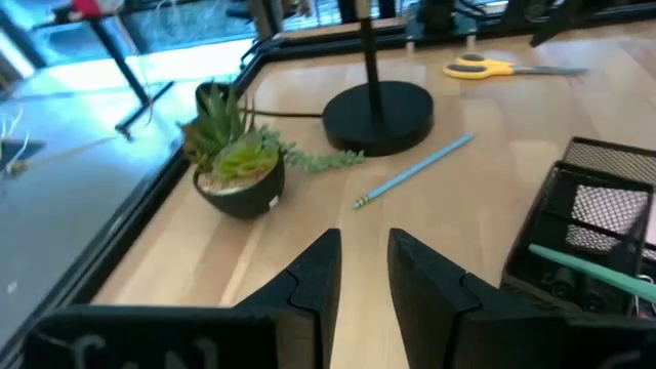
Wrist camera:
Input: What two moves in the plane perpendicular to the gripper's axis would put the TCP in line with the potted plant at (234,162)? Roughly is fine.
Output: 0.11 metres left, 0.04 metres down
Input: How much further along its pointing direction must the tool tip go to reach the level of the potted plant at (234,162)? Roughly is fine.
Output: 0.23 metres
